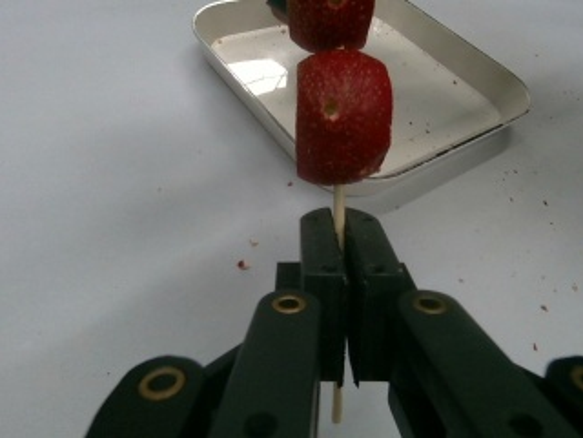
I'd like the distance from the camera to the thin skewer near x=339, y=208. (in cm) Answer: It's 9.1 cm away.
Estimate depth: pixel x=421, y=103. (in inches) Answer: It's roughly 8.7 in from the lens.
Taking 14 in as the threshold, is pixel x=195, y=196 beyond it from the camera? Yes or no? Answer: no
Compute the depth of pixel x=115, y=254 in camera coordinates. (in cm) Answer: It's about 14.2 cm away.
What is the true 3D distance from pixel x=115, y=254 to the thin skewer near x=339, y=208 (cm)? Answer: Roughly 9.1 cm in a straight line.
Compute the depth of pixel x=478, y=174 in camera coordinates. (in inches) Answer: It's about 7.7 in away.
